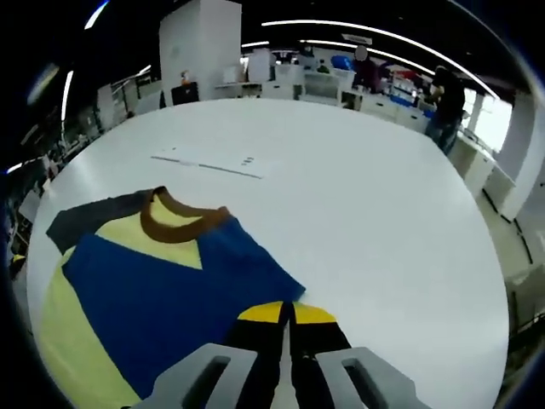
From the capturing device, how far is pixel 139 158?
0.32 metres

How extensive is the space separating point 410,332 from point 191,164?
0.37m

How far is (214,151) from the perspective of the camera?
1.004 feet

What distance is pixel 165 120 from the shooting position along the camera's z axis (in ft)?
1.87

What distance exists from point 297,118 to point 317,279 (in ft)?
1.52

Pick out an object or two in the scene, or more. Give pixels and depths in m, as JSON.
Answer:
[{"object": "blue sleeve", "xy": [262, 267], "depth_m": 0.147}, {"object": "brown collar", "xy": [179, 223], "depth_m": 0.177}, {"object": "table", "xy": [366, 213], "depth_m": 0.199}, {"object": "thin white strip", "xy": [208, 161], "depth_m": 0.279}]

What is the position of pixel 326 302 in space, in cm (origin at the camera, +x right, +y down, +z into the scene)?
(3.4, 6.6, 13.0)

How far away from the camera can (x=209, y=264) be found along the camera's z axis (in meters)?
0.15

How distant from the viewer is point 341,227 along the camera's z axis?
0.18m

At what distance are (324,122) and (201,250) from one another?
1.498 ft

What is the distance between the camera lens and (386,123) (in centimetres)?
52.7

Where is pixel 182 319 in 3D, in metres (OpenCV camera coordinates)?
(-0.078, 0.078, 0.109)

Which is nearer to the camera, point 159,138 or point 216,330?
point 216,330

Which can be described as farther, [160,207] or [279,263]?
[160,207]

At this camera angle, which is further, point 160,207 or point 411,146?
point 411,146

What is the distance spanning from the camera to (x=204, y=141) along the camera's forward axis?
1.120 feet

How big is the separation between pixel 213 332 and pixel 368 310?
12.2cm

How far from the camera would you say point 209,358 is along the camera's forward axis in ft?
0.16
